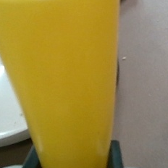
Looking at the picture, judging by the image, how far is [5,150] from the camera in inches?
8.78

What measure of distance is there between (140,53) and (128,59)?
0.042 feet

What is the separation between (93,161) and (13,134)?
0.088m

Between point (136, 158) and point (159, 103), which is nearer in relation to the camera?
point (136, 158)

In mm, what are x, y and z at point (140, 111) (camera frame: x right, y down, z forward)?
(42, 20, 209)

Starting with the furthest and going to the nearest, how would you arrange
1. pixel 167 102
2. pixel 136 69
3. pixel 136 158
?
pixel 136 69
pixel 167 102
pixel 136 158

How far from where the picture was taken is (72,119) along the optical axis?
3.73 inches

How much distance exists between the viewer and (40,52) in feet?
0.248

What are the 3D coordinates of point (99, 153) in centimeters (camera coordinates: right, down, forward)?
(0.6, 2.8, 11.6)

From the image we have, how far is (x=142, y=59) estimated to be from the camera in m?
0.252

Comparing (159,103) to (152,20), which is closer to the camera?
(159,103)

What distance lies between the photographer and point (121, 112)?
0.704ft

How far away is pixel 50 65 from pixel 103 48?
0.053ft

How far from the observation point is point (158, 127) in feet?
0.638

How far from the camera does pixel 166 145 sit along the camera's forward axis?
0.600ft

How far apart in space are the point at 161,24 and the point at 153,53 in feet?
0.165

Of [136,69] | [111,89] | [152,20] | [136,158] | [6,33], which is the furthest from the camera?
[152,20]

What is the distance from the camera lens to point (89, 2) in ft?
0.225

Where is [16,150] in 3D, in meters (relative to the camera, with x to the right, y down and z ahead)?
(-0.050, 0.049, 0.220)

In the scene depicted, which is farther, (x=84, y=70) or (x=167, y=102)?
(x=167, y=102)

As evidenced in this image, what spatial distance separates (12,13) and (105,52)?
2.9 centimetres

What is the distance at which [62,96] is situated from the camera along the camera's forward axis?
0.087m
